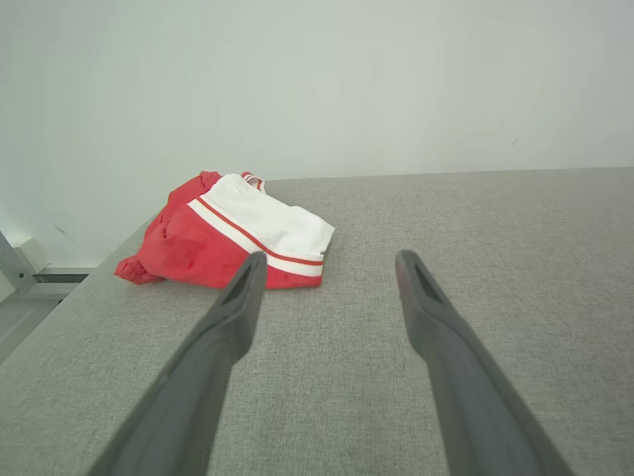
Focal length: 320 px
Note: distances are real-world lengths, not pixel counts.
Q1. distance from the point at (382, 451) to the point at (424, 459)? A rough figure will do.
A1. 2 centimetres

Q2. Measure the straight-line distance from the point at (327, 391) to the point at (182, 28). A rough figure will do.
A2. 64 centimetres

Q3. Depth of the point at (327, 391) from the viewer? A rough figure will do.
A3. 20 centimetres

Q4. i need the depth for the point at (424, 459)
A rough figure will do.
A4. 16 centimetres

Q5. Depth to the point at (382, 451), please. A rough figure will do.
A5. 17 centimetres

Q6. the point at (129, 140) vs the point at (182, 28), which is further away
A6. the point at (129, 140)

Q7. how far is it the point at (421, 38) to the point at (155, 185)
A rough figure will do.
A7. 60 centimetres

